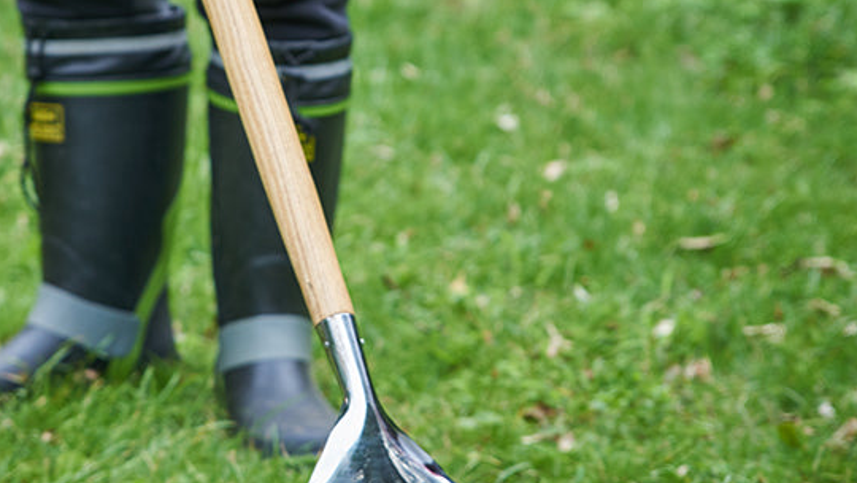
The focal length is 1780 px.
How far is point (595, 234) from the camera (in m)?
2.302
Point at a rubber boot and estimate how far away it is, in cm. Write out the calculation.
Pixel: (265, 288)
Edge pixels: (224, 97), (272, 453)
Size in the image = sqrt((272 - 224)^2 + (453 - 97)^2) = 359 px
Real size: about 35.9 cm
Depth = focal length * real size / size in the image = 1780 * 35.9 / 359 = 178.0 cm
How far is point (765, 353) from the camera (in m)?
1.981
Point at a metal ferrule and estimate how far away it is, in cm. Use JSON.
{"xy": [373, 463], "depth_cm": 133.4}
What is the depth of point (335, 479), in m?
1.328
